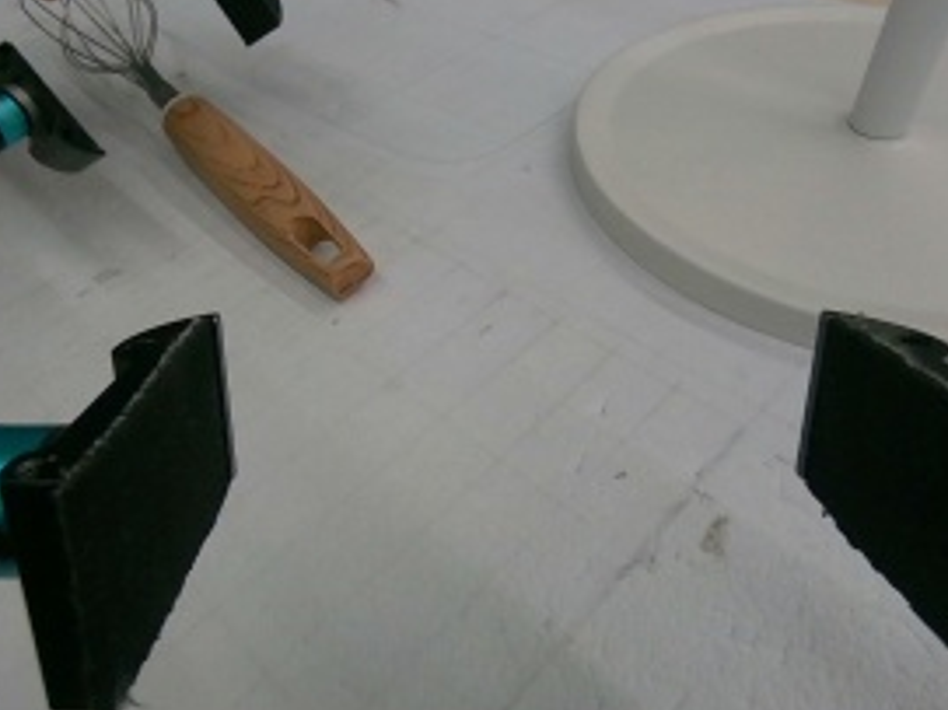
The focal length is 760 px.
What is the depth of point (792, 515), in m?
0.169
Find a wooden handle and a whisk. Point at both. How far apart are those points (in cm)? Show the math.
Wooden handle: pixel (243, 173), depth ≈ 25.6 cm
Whisk: pixel (99, 19), depth ≈ 41.1 cm
Difference across the image ≈ 16.5 cm
Depth difference = 41.1 - 25.6 = 15.5 cm
Total distance = √(difference across the image² + depth difference²) = √(16.5² + 15.5²) = 22.6 cm
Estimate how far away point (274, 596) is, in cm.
16.5
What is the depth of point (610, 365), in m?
0.205
